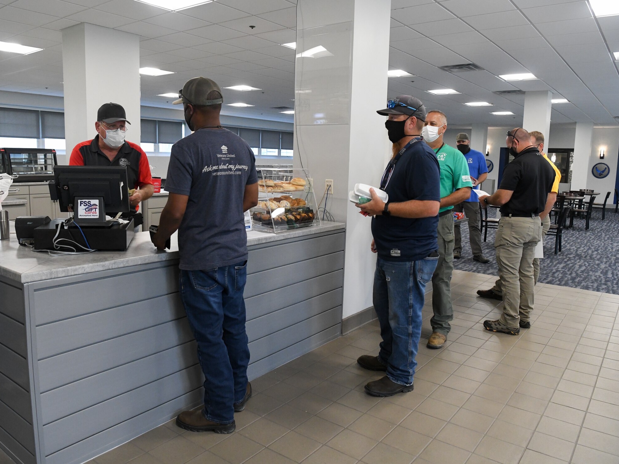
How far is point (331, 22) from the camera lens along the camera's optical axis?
3383 mm

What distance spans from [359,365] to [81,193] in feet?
6.46

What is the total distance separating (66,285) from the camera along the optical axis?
1803 mm

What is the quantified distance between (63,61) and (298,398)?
5.69m

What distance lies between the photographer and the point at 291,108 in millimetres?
13883

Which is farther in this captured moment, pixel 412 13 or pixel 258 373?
pixel 412 13

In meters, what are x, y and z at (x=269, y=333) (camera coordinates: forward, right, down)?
(2.82, -0.25, 0.63)

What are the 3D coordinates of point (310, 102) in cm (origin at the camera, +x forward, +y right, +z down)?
(357, 1, -102)

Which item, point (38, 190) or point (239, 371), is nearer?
point (239, 371)

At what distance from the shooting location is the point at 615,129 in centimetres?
1671

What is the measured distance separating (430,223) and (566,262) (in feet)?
16.8

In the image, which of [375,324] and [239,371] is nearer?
[239,371]

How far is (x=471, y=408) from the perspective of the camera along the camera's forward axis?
8.24ft

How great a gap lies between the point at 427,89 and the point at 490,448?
28.3ft

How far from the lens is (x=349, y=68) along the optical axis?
130 inches

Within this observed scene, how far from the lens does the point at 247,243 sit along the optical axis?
2.52m

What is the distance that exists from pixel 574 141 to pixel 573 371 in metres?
16.4

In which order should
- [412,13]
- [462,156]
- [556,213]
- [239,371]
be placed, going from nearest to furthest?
[239,371]
[462,156]
[412,13]
[556,213]

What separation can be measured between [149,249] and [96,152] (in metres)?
1.04

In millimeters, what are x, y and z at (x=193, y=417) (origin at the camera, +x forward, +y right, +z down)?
(2242, -575, 922)

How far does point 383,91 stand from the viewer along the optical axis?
3659 mm

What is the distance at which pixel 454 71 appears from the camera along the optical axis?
7.72 m

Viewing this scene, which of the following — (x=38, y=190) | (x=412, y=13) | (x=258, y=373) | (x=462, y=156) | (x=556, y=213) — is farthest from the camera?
(x=556, y=213)
